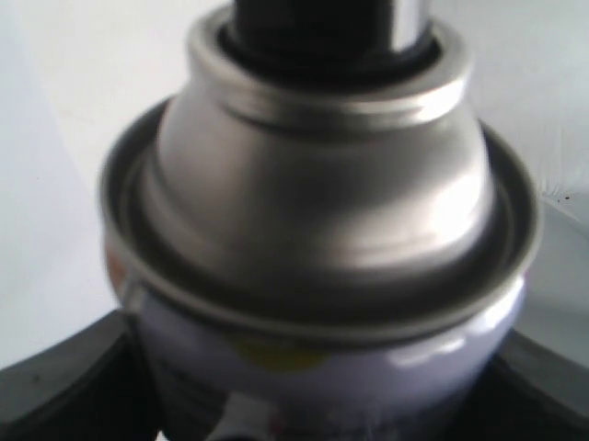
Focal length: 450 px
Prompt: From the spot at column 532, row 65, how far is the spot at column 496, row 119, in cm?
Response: Approximately 9.5 centimetres.

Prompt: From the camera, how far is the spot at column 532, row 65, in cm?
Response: Approximately 69.0 centimetres.

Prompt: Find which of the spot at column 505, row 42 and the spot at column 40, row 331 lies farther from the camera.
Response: The spot at column 505, row 42.

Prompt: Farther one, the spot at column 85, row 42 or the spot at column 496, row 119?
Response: The spot at column 496, row 119.

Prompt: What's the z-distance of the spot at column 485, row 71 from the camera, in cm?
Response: Approximately 71.6 centimetres.

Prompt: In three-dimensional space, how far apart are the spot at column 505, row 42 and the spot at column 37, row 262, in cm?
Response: Approximately 70.2 centimetres.

